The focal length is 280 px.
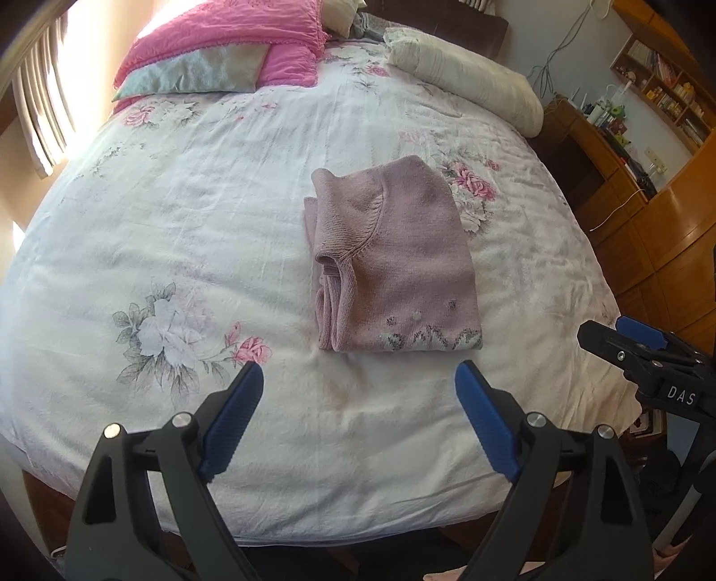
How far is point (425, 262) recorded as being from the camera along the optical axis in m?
0.349

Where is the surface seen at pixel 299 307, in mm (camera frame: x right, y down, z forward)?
(-75, 19, 342)

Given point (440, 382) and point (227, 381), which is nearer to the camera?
point (227, 381)

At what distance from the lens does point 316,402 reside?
298mm

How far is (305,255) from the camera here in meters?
0.377

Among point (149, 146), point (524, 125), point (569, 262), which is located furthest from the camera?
point (524, 125)

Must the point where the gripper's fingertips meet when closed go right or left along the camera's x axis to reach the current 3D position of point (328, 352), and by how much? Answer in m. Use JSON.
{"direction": "left", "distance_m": 0.037}

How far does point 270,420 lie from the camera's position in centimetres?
27.5

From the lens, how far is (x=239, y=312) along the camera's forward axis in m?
0.319

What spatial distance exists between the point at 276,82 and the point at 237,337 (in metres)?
0.671

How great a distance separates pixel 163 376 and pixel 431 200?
0.427m

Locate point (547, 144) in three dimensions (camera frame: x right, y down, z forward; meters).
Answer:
(1.532, -1.208, 1.593)

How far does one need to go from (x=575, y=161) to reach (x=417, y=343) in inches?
87.09

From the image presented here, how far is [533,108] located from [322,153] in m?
1.040

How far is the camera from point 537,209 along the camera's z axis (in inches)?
23.90

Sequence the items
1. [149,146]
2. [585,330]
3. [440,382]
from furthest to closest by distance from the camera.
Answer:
[149,146], [440,382], [585,330]

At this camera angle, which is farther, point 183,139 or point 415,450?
point 183,139

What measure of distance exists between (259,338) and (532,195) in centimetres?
77.7

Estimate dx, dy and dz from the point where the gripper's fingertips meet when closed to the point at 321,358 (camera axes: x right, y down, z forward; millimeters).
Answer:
(-44, 44, 192)

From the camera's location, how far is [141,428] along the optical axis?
0.222m

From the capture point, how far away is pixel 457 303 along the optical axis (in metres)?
0.350

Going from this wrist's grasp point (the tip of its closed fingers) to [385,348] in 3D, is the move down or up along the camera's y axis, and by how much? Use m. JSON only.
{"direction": "down", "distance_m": 0.032}

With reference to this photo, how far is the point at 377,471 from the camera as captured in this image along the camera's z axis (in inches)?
11.07

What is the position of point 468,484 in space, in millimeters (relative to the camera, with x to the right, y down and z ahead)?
(152, 267, 291)

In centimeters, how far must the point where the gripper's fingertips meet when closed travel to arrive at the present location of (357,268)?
19.8

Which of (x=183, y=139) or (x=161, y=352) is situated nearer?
(x=161, y=352)

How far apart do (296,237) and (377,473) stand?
0.336 m
